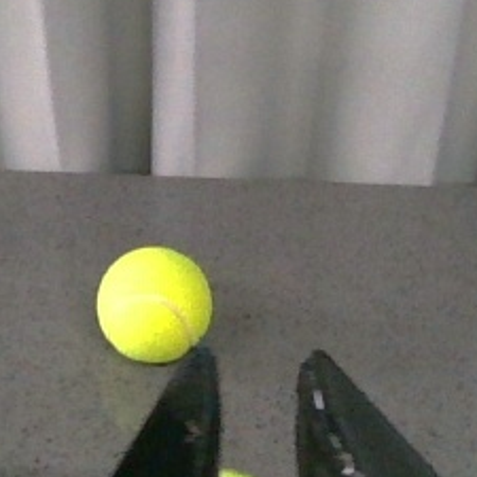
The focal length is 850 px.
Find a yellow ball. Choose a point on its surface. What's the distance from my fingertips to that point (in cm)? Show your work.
Where the fingertips would meet: pixel (235, 371), depth ≈ 10.0 cm
Yellow ball: pixel (155, 304), depth ≈ 46.9 cm
Ahead = object depth - fingertip depth = 46.9 - 10.0 = 36.9 cm
Right of the fingertips ≈ -1.5 cm
Down from the fingertips ≈ 4.5 cm
Total distance = √(ahead² + right² + down²) = √(36.9² + (-1.5)² + 4.5²) = 37.2 cm
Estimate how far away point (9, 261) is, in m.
0.593
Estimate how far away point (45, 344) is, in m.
0.518
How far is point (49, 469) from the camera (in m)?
0.435
